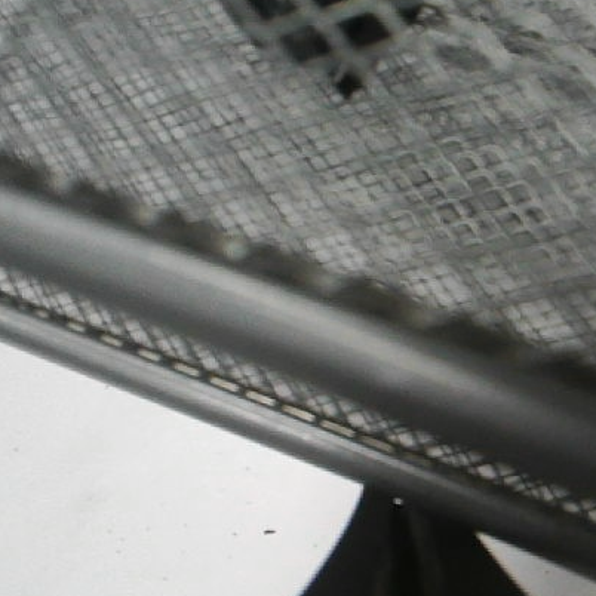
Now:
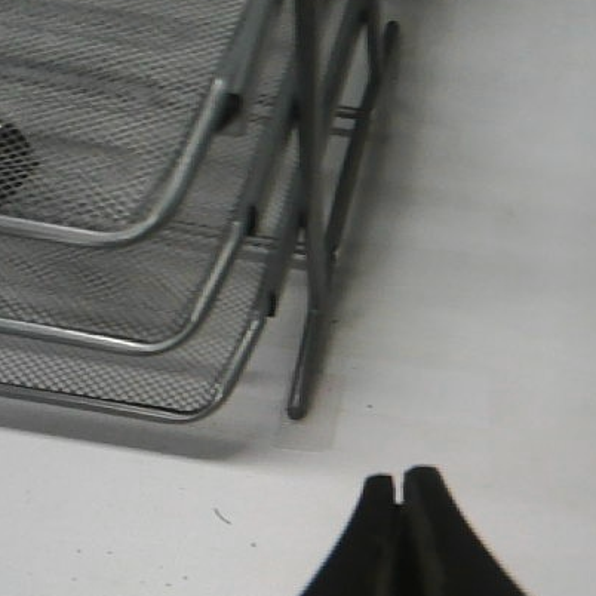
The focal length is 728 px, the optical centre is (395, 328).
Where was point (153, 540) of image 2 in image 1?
out of view
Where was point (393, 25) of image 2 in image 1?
out of view
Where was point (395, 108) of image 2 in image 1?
out of view
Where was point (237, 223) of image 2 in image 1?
out of view
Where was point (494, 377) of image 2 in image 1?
out of view
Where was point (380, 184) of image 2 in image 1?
out of view
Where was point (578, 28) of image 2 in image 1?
out of view
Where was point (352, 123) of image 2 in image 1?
out of view
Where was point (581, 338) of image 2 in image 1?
out of view
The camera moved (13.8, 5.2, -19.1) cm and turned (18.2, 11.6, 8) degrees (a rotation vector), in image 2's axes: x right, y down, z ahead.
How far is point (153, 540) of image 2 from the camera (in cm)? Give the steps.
Same point in image 1: out of view, so can't triangulate
Depth ~ 33.9 cm
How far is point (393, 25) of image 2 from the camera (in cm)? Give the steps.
Same point in image 1: out of view, so can't triangulate
Depth ~ 48.9 cm
